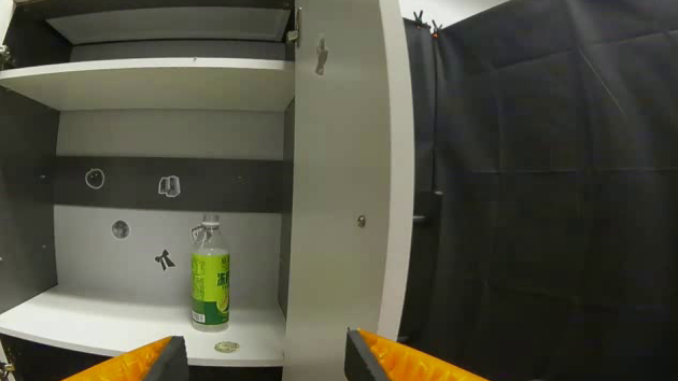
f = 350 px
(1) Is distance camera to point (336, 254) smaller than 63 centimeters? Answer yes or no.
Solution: Yes
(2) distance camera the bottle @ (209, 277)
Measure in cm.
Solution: 48.8 centimeters
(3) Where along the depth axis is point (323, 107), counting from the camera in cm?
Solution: 30.1 centimeters
